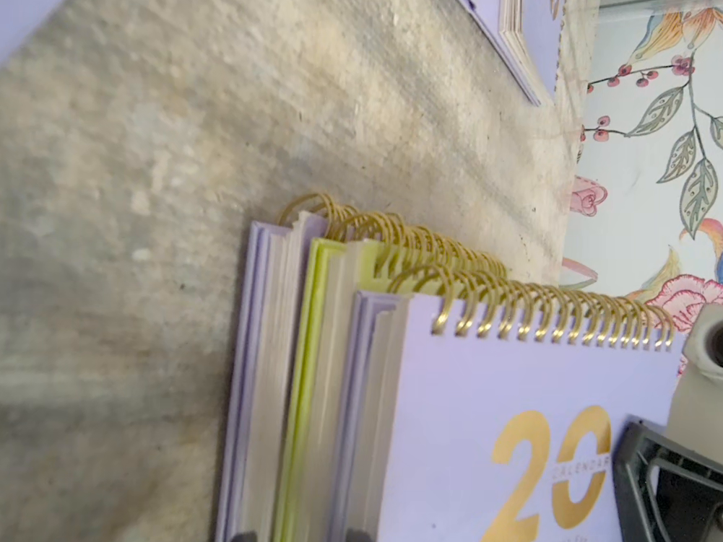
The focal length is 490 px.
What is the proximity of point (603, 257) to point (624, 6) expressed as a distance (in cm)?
31.5

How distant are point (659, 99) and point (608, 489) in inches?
25.80

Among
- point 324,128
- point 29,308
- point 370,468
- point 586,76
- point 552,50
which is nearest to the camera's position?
point 29,308

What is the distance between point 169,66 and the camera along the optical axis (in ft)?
0.289

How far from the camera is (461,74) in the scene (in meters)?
0.235

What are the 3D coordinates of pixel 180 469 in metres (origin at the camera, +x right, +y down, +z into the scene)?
(-0.039, 0.040, 0.099)

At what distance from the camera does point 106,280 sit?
0.263ft

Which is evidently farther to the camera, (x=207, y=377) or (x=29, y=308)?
(x=207, y=377)

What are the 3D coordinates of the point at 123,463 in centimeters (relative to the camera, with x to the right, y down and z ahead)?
(-4.6, 3.4, 8.7)

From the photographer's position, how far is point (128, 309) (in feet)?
0.278

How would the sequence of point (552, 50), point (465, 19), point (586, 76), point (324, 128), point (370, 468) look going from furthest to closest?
point (586, 76) → point (552, 50) → point (465, 19) → point (324, 128) → point (370, 468)

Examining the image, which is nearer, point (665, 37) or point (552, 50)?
point (552, 50)

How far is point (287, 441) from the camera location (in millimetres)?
104

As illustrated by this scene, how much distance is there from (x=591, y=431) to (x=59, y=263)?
0.150m

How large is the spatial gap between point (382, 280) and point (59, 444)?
69mm

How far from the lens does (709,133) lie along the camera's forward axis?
25.85 inches

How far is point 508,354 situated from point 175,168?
0.084 meters

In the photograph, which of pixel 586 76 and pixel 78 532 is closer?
pixel 78 532

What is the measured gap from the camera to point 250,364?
10.8 centimetres

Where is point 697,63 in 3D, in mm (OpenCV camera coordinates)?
(413, -241, 672)

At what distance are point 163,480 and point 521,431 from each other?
87 mm

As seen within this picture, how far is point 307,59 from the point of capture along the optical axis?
12.6 centimetres

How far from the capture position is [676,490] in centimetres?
20.0
